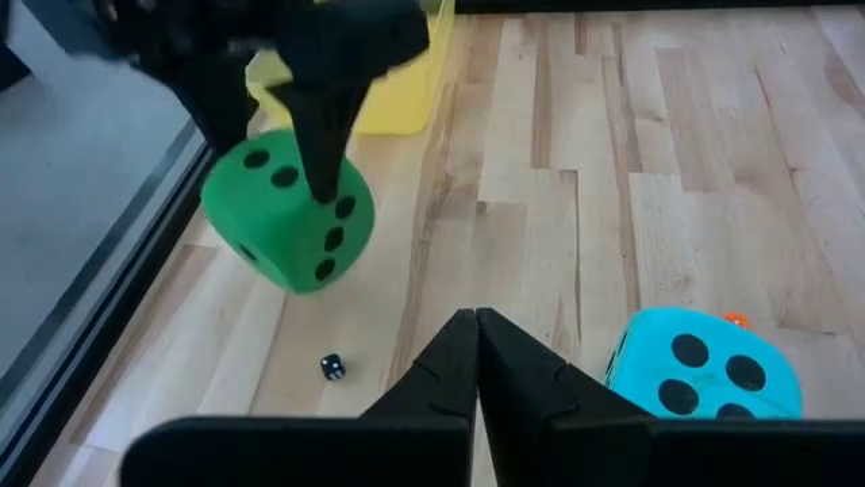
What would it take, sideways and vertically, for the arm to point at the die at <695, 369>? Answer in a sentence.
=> Move the gripper 11.5 centimeters right and 7.2 centimeters down.
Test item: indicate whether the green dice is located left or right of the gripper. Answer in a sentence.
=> I'd say left.
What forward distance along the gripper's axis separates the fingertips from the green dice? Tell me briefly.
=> 14.1 centimeters along the approach axis.
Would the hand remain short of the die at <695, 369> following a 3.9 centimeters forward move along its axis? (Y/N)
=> Y
